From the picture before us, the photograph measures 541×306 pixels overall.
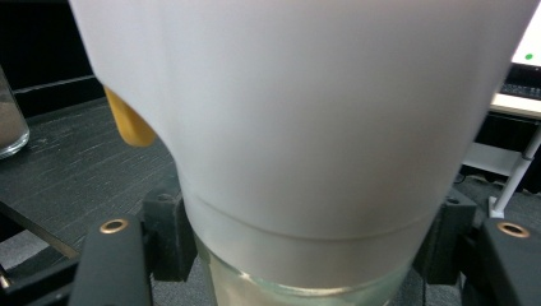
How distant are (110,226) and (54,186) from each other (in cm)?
17.6

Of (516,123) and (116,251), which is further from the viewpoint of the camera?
(516,123)

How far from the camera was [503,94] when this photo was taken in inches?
44.48

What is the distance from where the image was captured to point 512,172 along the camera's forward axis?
1389 mm

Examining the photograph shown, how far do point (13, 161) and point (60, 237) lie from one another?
11.9 cm

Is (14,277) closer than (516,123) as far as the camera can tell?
Yes

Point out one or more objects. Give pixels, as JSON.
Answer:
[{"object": "jar", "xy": [299, 139]}]

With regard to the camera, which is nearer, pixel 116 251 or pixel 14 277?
pixel 116 251

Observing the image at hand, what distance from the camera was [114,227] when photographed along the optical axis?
0.222 ft

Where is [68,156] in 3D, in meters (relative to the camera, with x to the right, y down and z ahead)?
(-0.175, 0.003, 0.239)

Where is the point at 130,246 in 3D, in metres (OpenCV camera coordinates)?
(-0.031, 0.021, 0.062)

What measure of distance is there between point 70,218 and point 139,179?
0.06 meters

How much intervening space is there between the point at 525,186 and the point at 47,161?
90.13 inches

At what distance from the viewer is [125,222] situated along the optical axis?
0.228 feet

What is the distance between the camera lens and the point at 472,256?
0.07m

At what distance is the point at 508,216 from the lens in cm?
150.8

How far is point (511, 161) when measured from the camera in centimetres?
138.8

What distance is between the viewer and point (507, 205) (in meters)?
1.57
